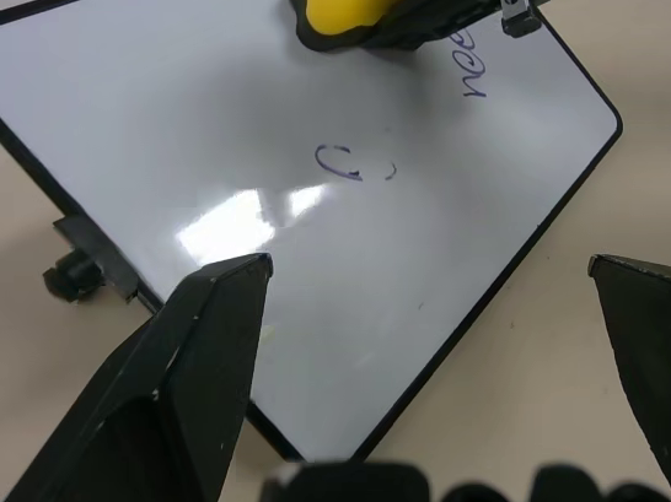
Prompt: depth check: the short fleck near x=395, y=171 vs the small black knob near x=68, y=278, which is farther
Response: the short fleck

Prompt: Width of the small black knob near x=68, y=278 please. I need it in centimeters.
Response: 1.5 cm

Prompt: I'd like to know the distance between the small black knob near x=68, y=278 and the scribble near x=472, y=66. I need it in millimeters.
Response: 209 mm

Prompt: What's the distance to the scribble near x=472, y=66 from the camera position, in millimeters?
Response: 261 mm

